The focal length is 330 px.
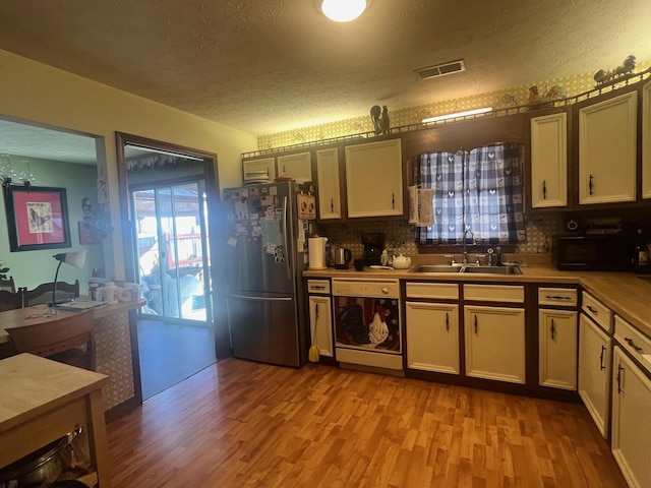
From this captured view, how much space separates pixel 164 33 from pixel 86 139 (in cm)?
245

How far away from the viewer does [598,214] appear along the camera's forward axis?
2654 mm

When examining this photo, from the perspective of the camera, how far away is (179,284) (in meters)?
4.87

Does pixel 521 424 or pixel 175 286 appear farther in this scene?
pixel 175 286

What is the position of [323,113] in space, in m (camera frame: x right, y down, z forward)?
(-0.02, -1.32, 3.36)

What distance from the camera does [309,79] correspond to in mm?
2551

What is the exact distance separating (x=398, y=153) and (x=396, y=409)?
2.13 meters

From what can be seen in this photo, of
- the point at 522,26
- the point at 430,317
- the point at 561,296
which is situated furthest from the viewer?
the point at 430,317

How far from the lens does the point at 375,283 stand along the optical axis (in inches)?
114

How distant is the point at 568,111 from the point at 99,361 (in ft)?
12.7

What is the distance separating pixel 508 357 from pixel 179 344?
11.5ft

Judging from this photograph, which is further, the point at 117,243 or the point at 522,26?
the point at 117,243

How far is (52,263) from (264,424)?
411 cm

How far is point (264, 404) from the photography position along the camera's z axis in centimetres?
256

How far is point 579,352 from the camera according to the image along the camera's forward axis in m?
2.24

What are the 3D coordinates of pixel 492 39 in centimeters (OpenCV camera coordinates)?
(104, -127, 207)

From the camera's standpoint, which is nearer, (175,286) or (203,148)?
(203,148)

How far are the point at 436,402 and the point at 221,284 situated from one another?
91.6 inches

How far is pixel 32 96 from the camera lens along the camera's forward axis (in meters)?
2.06

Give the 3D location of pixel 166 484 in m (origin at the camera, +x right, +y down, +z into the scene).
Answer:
(-0.85, 1.29, 1.79)

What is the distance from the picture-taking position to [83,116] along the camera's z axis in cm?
233

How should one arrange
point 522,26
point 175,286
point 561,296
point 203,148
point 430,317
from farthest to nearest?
point 175,286 → point 203,148 → point 430,317 → point 561,296 → point 522,26

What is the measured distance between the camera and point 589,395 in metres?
2.05
